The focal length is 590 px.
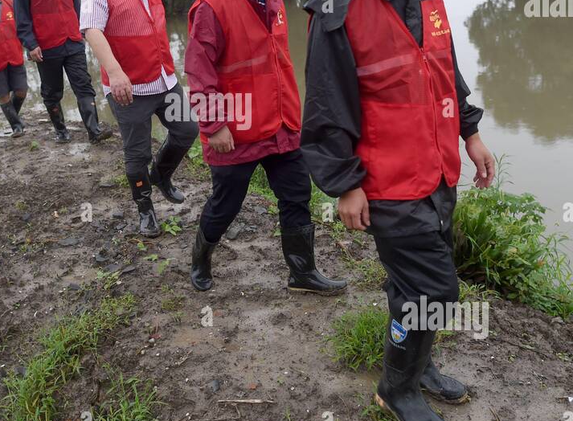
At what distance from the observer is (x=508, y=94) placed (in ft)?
26.0

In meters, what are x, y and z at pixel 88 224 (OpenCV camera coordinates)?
(-1.40, 0.10, 4.08)

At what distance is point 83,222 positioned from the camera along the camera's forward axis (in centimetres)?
411

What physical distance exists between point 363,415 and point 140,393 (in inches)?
36.5

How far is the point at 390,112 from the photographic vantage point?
6.50 feet

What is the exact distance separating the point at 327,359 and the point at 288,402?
31 cm

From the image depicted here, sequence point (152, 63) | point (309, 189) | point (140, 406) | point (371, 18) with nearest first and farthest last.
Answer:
point (371, 18), point (140, 406), point (309, 189), point (152, 63)

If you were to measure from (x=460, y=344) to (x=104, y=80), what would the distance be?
2.56m

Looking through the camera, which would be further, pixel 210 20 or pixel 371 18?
pixel 210 20

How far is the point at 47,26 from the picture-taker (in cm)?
508

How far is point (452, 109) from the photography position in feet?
6.89

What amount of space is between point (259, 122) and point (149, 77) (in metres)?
1.19

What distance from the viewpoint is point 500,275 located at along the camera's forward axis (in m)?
3.46

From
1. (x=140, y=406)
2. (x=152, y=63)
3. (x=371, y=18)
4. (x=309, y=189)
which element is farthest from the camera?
(x=152, y=63)

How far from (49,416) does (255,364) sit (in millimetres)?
920

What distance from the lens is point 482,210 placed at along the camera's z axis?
11.5 feet

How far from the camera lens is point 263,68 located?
2.81m

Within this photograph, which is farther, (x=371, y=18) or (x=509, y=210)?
(x=509, y=210)

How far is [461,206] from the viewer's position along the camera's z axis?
3552 millimetres

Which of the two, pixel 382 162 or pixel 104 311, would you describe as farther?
pixel 104 311

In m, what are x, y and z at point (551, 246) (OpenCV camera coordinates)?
(1.80, 0.22, 4.39)

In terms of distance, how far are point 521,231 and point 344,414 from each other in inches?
68.6

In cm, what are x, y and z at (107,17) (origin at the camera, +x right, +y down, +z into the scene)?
(-111, -120, 348)
